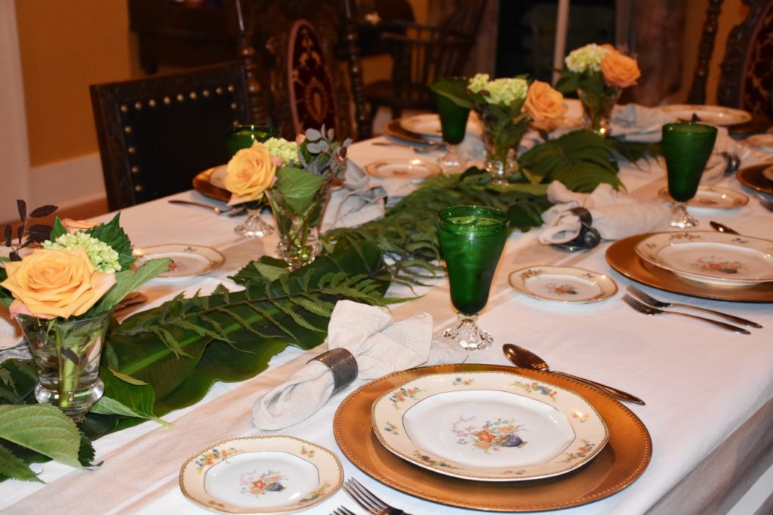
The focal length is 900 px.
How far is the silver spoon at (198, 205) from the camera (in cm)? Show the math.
Edges: (168, 200), (233, 213)
True size across the line of sight ≈ 12.1 cm
Apparent size = √((233 - 168)² + (213 - 200)²) = 66 px
Distance = focal length · true size / apparent size = 900 · 12.1 / 66 = 165.0 cm
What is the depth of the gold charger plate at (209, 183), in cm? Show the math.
Edges: (193, 178), (229, 200)
True size across the line of sight ≈ 7.8 cm
Apparent size = √((229 - 193)² + (200 - 178)²) = 42 px
Distance = focal length · true size / apparent size = 900 · 7.8 / 42 = 167.1 cm
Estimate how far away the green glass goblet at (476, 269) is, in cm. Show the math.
Edges: (477, 206), (465, 350)
True size across the line of sight ≈ 16.7 cm
Apparent size = √((477 - 465)² + (350 - 206)²) = 144 px
Distance = focal length · true size / apparent size = 900 · 16.7 / 144 = 104.4 cm
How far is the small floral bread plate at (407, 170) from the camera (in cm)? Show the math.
Edges: (364, 169), (440, 169)
True size across the line of sight ≈ 15.8 cm
Apparent size = 440 - 364 = 76 px
Distance = focal length · true size / apparent size = 900 · 15.8 / 76 = 187.1 cm
